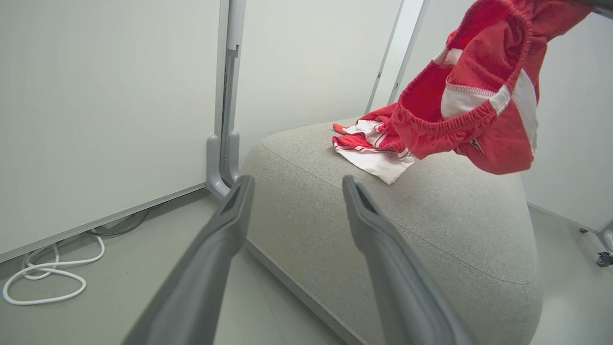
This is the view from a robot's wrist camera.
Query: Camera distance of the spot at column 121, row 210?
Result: 581 mm.
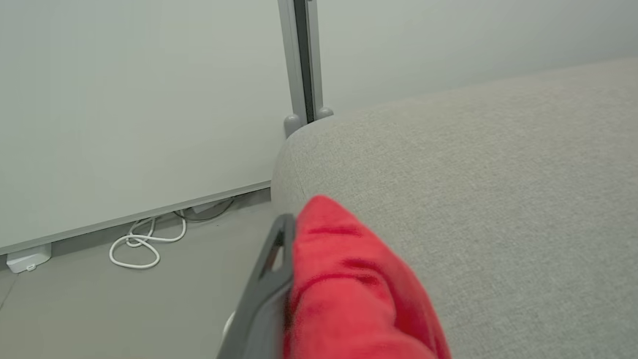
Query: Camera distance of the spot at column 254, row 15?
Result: 698 mm.
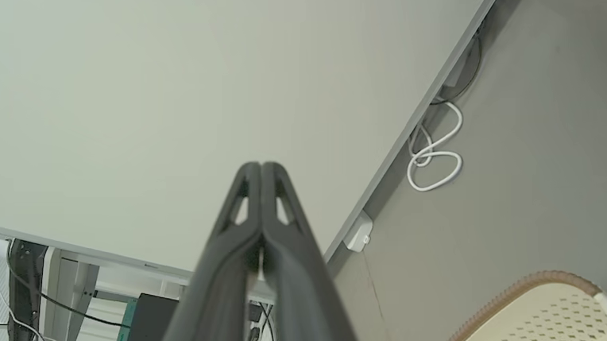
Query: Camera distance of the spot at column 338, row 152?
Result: 847 mm.
